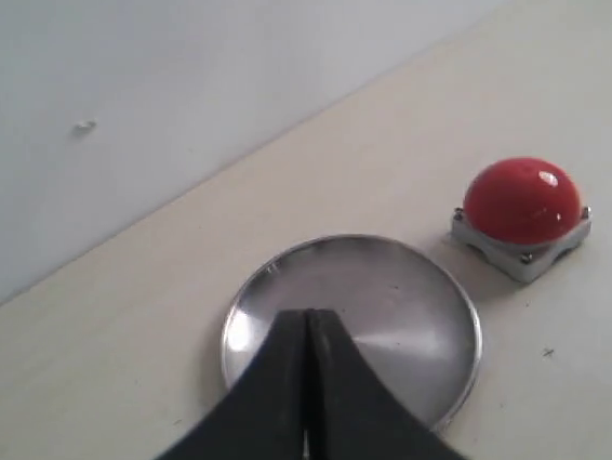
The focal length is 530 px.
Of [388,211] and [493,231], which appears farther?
[388,211]

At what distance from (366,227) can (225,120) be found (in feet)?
0.653

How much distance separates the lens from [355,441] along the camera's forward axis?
7.0 centimetres

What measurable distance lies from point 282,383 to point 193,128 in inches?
19.77

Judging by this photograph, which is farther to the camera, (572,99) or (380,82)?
(380,82)

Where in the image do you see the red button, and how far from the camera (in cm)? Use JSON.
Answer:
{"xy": [521, 199], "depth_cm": 41.6}

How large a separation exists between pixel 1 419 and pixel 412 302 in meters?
0.344

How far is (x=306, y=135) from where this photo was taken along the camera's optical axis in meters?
0.643

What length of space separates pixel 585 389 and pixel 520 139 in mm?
289

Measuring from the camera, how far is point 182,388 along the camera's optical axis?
429 millimetres

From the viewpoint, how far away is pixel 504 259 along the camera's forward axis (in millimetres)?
438

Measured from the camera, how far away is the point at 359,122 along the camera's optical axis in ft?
2.112

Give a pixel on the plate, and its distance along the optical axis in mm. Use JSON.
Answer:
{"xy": [395, 296], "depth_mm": 449}

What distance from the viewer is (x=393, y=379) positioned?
1.304 feet

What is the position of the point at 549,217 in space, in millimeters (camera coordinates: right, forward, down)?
(187, 412, -10)

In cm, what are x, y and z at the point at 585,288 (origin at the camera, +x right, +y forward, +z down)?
(22.0, 42.7, 4.6)

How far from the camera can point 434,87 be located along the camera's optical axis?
2.196 ft

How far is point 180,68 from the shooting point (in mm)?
507

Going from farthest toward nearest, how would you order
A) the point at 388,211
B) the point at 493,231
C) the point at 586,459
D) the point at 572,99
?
the point at 572,99 > the point at 388,211 > the point at 493,231 > the point at 586,459
